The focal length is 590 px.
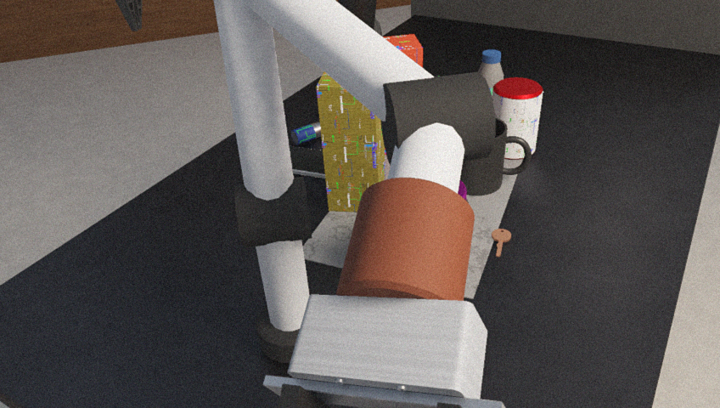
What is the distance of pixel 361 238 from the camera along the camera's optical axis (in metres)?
0.33

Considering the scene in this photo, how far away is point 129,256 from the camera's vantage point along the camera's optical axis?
0.79m

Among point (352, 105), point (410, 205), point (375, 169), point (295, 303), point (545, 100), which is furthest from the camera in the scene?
point (545, 100)

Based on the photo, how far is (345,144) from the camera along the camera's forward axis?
0.78 meters

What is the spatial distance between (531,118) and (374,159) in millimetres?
273

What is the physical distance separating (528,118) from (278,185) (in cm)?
49.9

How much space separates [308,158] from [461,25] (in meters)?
0.71

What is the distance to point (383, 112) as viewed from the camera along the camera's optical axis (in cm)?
40.3

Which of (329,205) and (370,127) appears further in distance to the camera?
(329,205)

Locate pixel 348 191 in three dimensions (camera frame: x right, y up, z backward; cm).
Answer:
(-1.6, 1.7, -82.3)

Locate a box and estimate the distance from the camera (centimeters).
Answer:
[348,145], 78.1 centimeters

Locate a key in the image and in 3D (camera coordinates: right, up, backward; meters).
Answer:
(500,238), at (0.183, -0.045, -0.774)

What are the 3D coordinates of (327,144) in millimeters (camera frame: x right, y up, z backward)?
(-43, 78, -785)

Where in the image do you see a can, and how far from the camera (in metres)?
(518, 111), 0.884 metres

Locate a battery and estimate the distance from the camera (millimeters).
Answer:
(306, 133), 1006 millimeters

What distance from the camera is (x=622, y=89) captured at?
3.694 feet

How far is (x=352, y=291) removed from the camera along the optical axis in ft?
1.04

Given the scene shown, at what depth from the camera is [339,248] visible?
779mm

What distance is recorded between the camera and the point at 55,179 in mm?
2650

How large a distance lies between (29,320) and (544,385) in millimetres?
587

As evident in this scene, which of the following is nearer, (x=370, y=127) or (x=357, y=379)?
(x=357, y=379)
